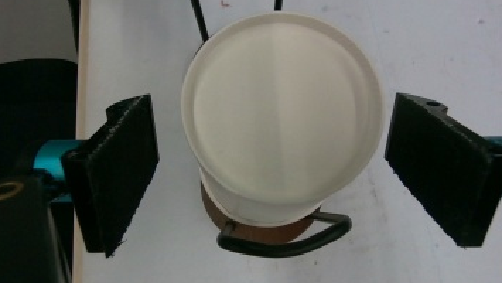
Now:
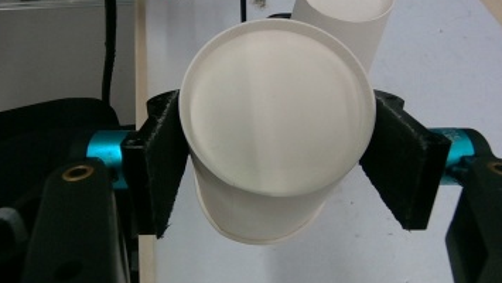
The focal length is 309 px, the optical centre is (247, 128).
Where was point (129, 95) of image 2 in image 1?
hidden
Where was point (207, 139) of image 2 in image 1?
moved
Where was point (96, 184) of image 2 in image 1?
on the gripper
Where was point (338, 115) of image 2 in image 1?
moved
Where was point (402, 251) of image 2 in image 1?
out of view
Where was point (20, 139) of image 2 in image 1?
out of view
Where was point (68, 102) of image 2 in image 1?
[31, 67]
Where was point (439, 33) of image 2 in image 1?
[477, 25]
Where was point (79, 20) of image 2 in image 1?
out of view
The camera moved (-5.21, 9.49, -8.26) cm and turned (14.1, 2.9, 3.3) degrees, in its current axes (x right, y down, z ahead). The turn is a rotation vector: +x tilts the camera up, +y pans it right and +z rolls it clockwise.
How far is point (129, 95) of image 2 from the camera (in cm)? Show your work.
In image 1: hidden, so can't triangulate
Depth by eye ≈ 115.2 cm
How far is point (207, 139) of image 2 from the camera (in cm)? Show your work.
In image 1: it moved, so can't triangulate
Depth by eye ≈ 9.4 cm
